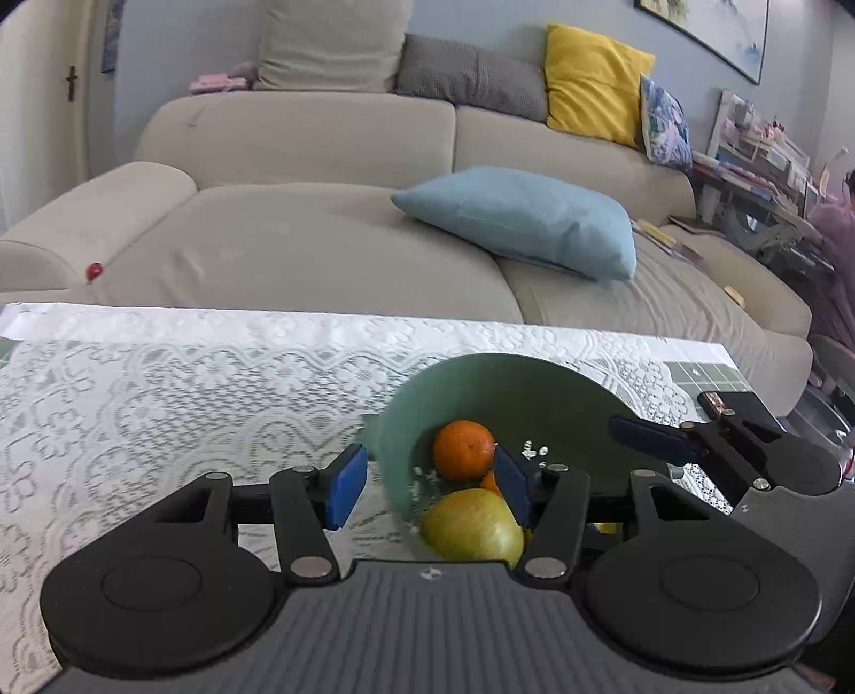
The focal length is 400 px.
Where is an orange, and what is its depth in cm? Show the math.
Pixel: (464, 447)
Endpoints: (464, 420), (464, 481)
Size in the image = 481 − 420 = 61 px
True size ≈ 4.6 cm
Depth = focal length × true size / size in the image = 400 × 4.6 / 61 = 30.2 cm
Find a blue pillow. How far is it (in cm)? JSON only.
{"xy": [521, 215], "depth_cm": 63.9}
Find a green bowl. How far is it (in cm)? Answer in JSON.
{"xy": [523, 399], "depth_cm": 31.8}
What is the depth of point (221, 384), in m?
0.343
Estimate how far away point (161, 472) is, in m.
0.253
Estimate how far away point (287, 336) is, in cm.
41.9
